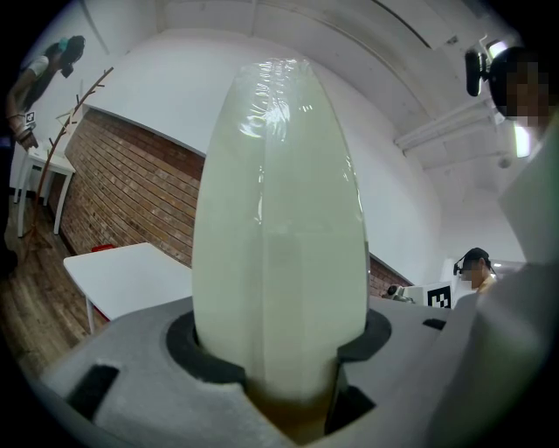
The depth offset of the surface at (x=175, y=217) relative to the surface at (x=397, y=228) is -274 mm.
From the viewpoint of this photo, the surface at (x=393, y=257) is 1015 mm away.
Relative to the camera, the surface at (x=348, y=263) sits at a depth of 61 mm.
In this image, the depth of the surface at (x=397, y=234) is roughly 1023 mm.
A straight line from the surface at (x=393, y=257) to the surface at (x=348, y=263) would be 1466 mm long.
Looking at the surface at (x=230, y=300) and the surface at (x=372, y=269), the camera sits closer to the surface at (x=230, y=300).
